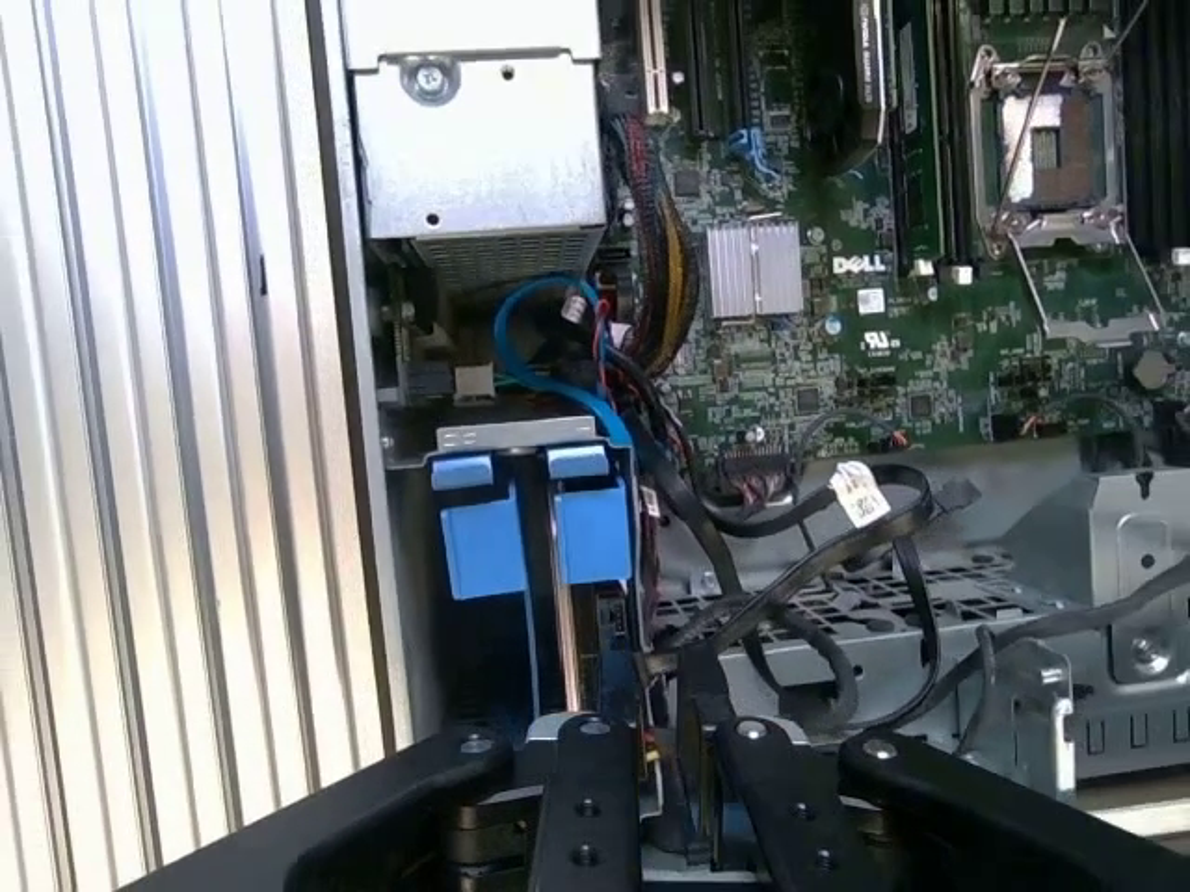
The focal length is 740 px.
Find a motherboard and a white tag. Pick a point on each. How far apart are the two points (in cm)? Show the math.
Motherboard: pixel (845, 144), depth ≈ 29.3 cm
White tag: pixel (852, 482), depth ≈ 24.0 cm
Difference across the image ≈ 13.5 cm
Depth difference = 29.3 − 24.0 = 5.3 cm
Straight-line distance = √(difference across the image² + depth difference²) = √(13.5² + 5.3²) = 14.5 cm
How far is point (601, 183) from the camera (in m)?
0.20
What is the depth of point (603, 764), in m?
0.10
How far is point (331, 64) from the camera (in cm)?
18.1
